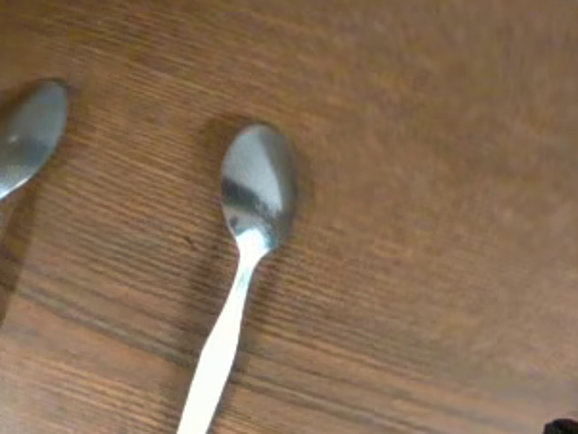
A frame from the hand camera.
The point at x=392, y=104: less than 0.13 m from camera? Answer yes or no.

No.

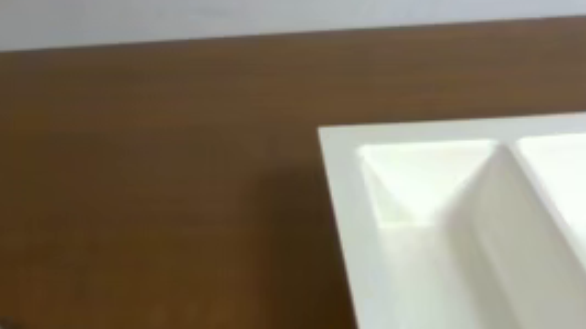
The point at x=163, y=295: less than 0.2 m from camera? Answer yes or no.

No.

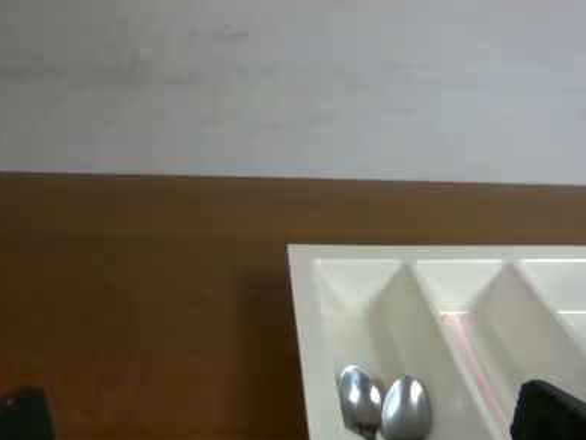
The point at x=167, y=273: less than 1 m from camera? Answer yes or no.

Yes.

